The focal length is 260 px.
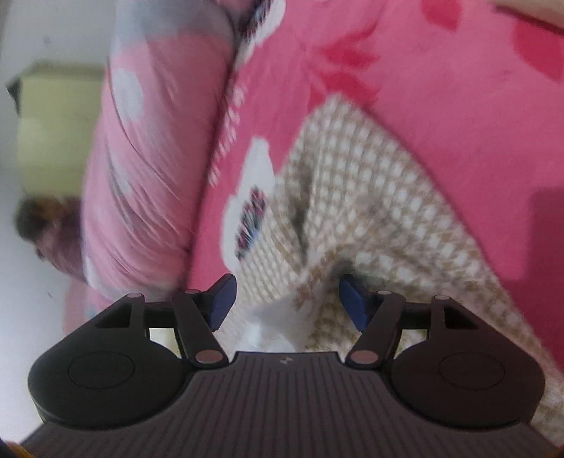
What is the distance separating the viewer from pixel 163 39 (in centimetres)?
30.6

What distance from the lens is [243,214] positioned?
36.8 cm

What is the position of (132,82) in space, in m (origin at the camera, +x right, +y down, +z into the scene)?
(-0.251, -0.227, 0.328)

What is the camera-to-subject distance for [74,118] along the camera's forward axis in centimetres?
141.2

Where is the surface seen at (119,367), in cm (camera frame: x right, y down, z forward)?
(-4.1, 3.6, 4.7)

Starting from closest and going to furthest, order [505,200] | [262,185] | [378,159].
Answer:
[505,200] → [378,159] → [262,185]

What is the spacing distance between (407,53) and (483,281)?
7.08 inches

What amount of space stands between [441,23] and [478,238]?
16.9 centimetres

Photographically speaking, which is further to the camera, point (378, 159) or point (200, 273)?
point (200, 273)

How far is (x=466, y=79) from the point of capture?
12.8cm

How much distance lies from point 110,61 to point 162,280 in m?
0.463

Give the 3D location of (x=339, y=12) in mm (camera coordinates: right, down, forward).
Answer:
(61, -245, 227)

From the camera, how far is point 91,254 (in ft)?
1.609

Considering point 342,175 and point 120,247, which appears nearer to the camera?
point 342,175

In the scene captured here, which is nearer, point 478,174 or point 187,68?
point 478,174

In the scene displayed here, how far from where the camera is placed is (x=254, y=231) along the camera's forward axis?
13.42 inches

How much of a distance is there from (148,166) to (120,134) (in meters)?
0.087

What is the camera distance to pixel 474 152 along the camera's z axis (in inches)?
5.08

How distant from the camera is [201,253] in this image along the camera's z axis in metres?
0.508

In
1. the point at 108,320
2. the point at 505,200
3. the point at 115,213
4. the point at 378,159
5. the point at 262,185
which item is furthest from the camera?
the point at 115,213

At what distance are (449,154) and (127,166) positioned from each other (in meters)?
0.459

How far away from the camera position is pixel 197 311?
3.14 inches

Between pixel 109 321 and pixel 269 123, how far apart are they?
0.309m
